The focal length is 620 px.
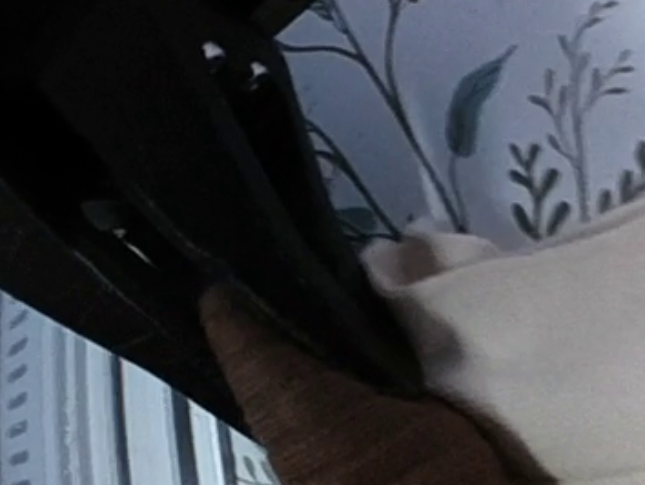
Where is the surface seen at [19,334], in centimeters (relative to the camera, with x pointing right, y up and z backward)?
(-12.3, -3.7, -23.0)

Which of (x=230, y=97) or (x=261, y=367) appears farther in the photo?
(x=230, y=97)

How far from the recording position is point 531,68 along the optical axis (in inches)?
5.07

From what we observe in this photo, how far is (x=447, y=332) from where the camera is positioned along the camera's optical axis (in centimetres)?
11.2

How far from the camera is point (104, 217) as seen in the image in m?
0.094

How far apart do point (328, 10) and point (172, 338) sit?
121 mm

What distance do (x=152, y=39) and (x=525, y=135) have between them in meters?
0.081

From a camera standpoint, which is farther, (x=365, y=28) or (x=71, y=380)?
(x=71, y=380)

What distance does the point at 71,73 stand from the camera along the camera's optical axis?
0.256 ft

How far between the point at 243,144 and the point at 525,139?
66 mm

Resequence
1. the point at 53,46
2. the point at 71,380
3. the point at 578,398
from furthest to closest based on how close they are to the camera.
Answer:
the point at 71,380 > the point at 578,398 > the point at 53,46

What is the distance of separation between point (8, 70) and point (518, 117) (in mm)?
100

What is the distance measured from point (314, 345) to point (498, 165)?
0.200 feet

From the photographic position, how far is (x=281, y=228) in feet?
0.293

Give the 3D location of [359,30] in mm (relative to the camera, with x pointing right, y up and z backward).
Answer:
(9, 59, -166)

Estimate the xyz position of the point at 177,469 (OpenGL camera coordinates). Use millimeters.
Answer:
(-40, -60, -157)

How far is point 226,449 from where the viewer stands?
0.149 meters

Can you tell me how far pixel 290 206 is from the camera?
0.116 meters

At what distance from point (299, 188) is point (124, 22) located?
50 millimetres

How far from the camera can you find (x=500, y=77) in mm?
133

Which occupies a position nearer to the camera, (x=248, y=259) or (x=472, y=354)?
(x=248, y=259)

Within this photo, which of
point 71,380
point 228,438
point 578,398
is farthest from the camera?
point 71,380

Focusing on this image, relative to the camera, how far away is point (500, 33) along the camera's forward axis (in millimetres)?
137
